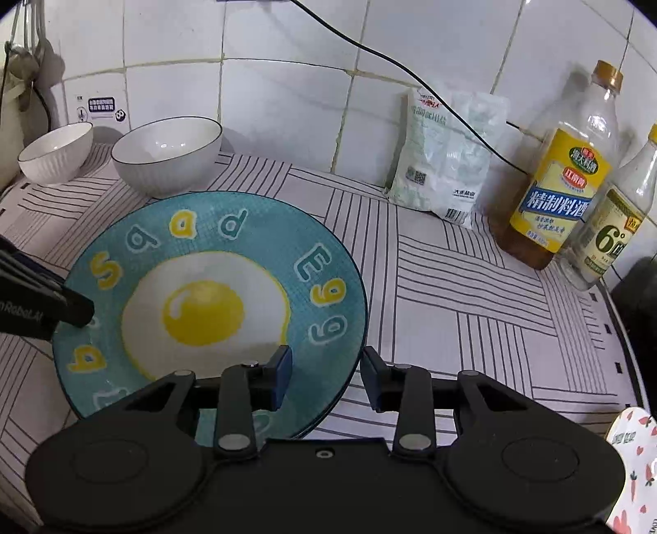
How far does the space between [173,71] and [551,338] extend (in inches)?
20.16

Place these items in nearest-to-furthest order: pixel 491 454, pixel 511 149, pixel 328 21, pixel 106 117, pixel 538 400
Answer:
pixel 491 454 → pixel 538 400 → pixel 328 21 → pixel 511 149 → pixel 106 117

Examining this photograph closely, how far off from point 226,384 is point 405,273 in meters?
0.20

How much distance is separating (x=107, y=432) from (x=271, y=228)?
190 millimetres

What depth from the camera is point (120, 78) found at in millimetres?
273

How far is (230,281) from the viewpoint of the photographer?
0.673ft

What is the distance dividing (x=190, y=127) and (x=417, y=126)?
24.3 cm

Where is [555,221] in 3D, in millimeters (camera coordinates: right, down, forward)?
(248, -68, 256)

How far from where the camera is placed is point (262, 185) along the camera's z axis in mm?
310

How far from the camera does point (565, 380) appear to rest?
208 mm

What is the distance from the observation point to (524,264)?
30.6 cm

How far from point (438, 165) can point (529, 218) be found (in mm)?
120

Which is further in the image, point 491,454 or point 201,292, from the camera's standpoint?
point 201,292

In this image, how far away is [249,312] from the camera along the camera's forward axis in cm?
19.2

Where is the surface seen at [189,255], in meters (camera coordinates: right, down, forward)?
(-0.100, -0.022, 0.213)

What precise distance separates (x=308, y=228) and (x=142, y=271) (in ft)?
0.41

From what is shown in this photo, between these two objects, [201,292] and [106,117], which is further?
[106,117]

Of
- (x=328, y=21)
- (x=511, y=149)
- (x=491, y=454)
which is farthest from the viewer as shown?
(x=511, y=149)

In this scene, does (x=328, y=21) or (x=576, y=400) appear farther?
(x=328, y=21)

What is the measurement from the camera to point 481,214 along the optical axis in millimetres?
354

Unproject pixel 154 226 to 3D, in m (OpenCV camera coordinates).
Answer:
(-0.129, -0.045, 0.206)

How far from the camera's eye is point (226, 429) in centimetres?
6.1

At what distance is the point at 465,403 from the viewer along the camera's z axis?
0.243 ft
